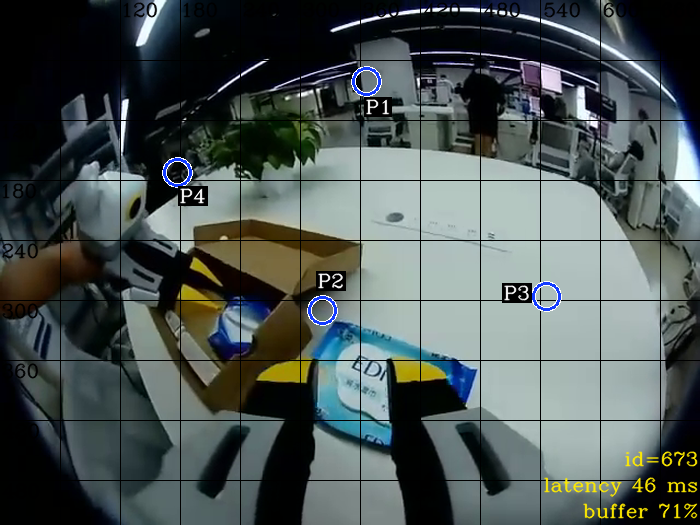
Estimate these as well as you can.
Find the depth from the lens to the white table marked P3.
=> It's roughly 0.260 meters from the lens.
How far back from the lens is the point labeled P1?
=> Somewhere near 4.295 meters.
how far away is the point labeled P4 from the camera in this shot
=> 4.086 meters from the camera.
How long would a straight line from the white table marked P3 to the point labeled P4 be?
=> Roughly 6.247 meters in a straight line.
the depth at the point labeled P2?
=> It's about 0.333 meters away.
